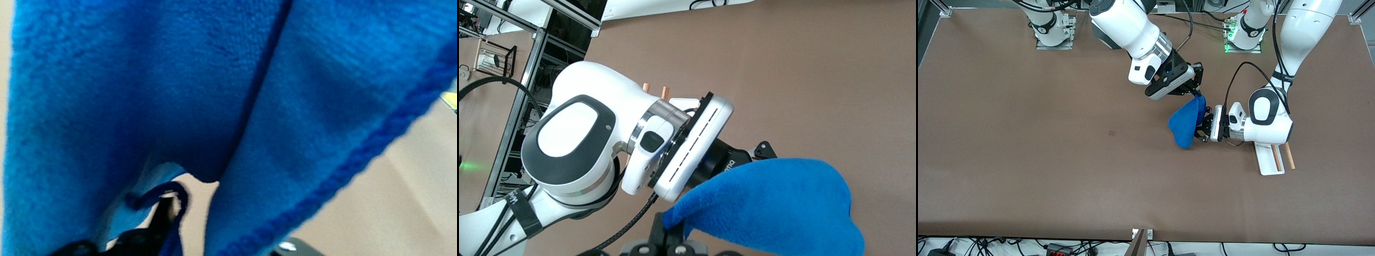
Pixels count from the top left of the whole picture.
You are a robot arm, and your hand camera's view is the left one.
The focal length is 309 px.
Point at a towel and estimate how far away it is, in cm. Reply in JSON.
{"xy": [197, 48], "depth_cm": 10.1}
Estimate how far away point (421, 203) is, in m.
0.487
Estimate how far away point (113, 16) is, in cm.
8.2
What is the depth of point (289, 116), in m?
0.090
